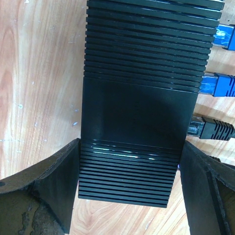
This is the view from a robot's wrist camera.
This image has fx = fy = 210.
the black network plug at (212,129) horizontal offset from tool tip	Right by 2 in
